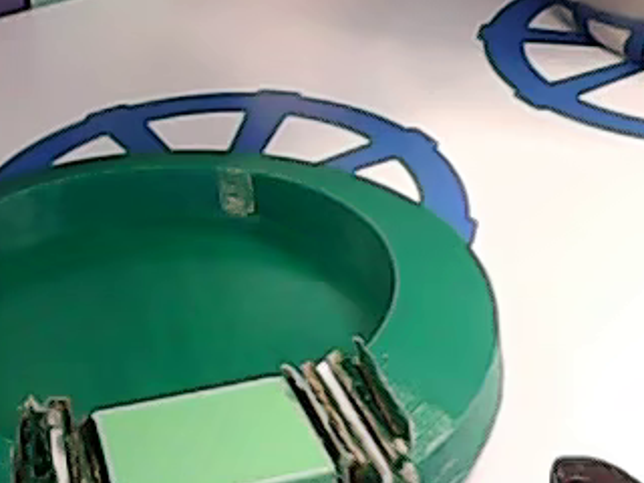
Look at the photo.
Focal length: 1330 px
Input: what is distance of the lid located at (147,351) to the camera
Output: 0.223 m.
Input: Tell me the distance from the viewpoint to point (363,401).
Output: 0.134 m.
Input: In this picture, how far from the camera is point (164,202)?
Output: 0.252 m.
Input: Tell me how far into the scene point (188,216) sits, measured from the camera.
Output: 0.253 m.
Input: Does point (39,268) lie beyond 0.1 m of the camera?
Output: Yes.
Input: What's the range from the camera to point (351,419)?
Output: 0.130 m.
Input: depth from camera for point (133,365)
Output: 0.219 m.
